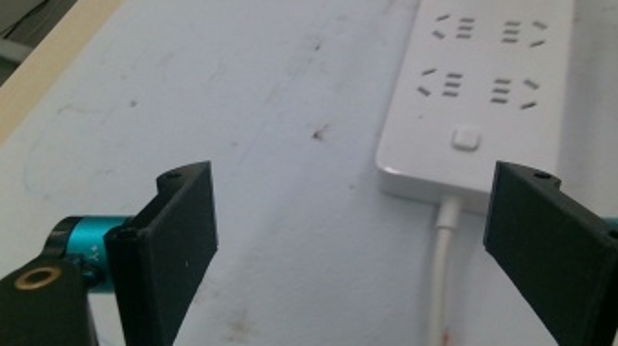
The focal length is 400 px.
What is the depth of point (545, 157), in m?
0.191
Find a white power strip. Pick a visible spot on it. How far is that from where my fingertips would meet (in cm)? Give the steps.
Where the fingertips would meet: pixel (349, 208), depth ≈ 11.4 cm
White power strip: pixel (474, 113), depth ≈ 20.9 cm
Ahead = object depth − fingertip depth = 20.9 − 11.4 = 9.5 cm
Right of the fingertips ≈ 7.5 cm
Down from the fingertips ≈ -4.4 cm
Distance = √(ahead² + right² + down²) = √(9.5² + 7.5² + (-4.4)²) = 12.9 cm
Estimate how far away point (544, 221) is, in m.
0.086
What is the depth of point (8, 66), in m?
1.428
